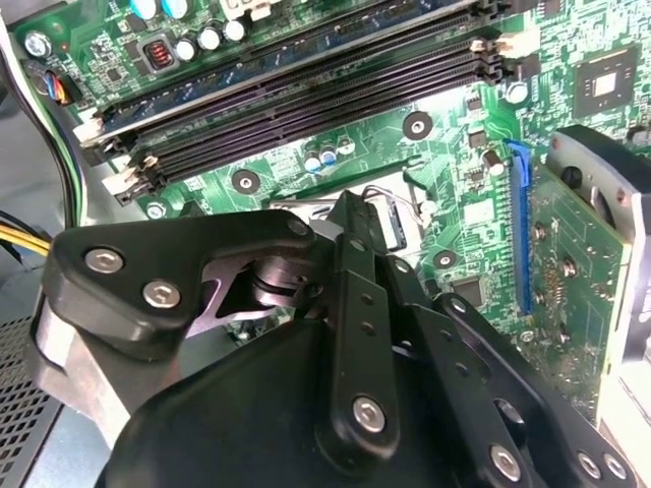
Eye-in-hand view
### Depth to the spot at (59,257), please.
About 68 millimeters.

### Depth to the spot at (390,169), please.
About 176 millimeters.

### Depth to the green card at pixel (571,276), please.
About 149 millimeters.

### Depth to the spot at (485,436), please.
About 69 millimeters.

